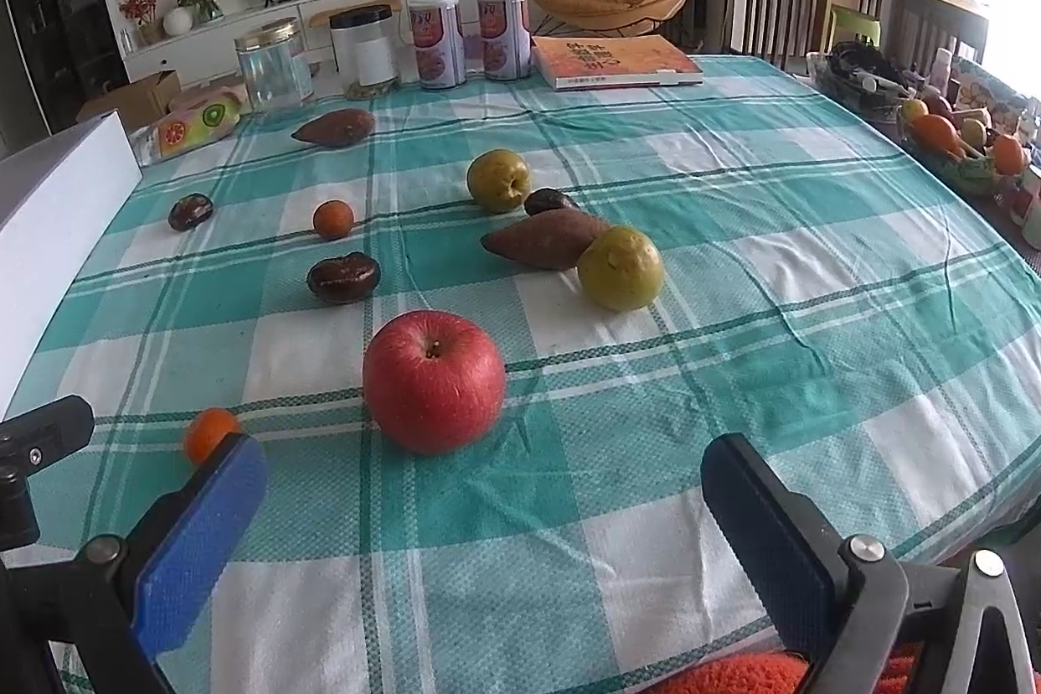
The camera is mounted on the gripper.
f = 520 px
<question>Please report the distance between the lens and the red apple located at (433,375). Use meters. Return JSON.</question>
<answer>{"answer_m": 0.219}</answer>
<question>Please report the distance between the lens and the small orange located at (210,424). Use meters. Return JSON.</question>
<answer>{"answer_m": 0.238}</answer>
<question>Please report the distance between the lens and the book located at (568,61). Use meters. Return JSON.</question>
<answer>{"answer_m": 0.613}</answer>
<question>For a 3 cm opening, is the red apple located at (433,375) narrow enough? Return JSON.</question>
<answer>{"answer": false}</answer>
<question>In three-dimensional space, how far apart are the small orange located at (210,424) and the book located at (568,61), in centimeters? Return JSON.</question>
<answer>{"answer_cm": 58.1}</answer>
